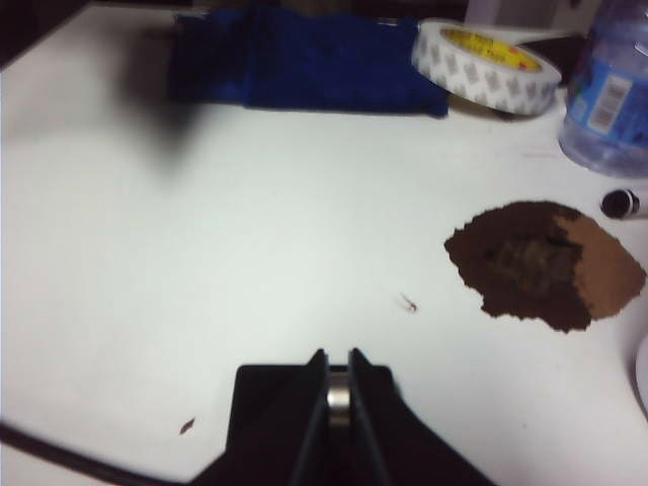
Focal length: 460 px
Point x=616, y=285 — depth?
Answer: approx. 22.4 centimeters
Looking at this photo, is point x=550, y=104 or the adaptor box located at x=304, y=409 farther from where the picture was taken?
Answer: point x=550, y=104
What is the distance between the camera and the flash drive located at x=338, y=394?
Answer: approx. 9.7 centimeters
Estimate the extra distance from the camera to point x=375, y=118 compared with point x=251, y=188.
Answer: approx. 7.4 centimeters
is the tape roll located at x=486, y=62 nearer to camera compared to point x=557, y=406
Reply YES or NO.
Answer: NO
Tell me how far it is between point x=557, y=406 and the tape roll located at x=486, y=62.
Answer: approx. 23.8 centimeters
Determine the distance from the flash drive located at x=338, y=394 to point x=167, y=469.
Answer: approx. 7.6 centimeters
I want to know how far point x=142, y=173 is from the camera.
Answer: approx. 24.8 centimeters
